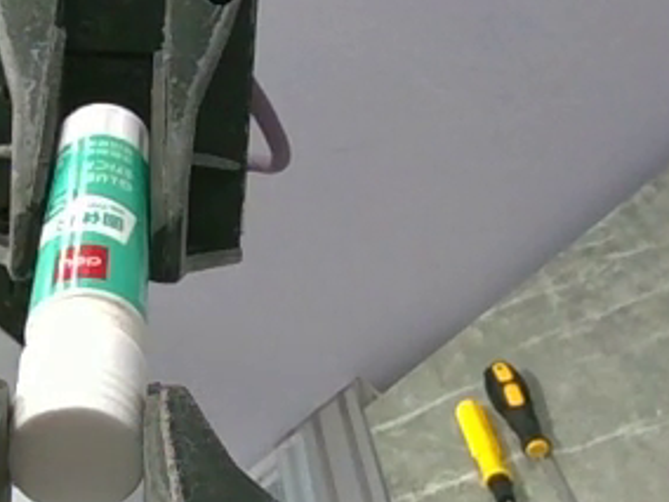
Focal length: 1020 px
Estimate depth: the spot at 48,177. The range from the camera to the spot at 48,177 is 190 mm.
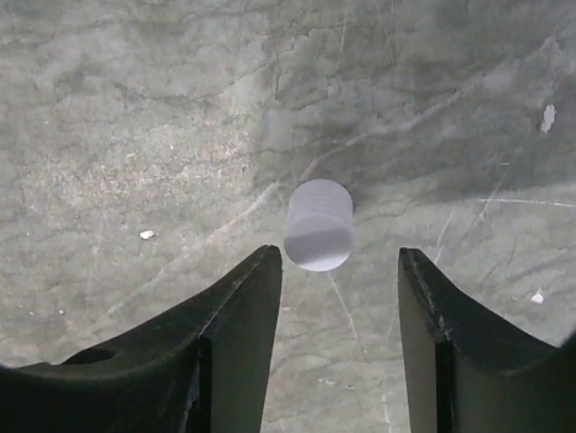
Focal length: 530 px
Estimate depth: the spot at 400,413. The range from the camera to the spot at 400,413 is 215 mm.
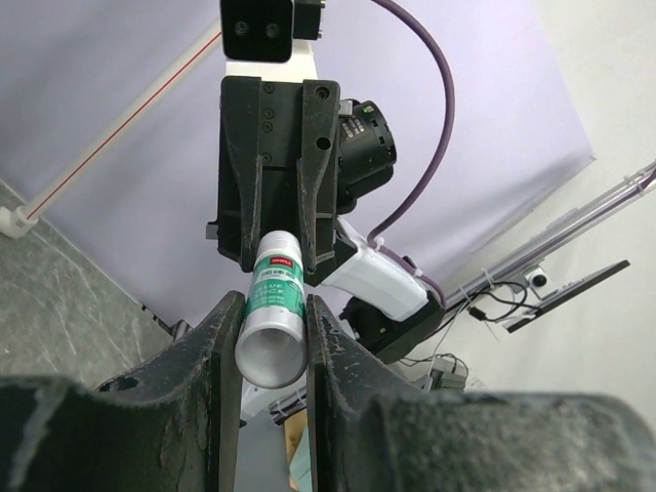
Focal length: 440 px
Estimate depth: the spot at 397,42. The range from the camera to the spot at 397,42 is 760 mm.
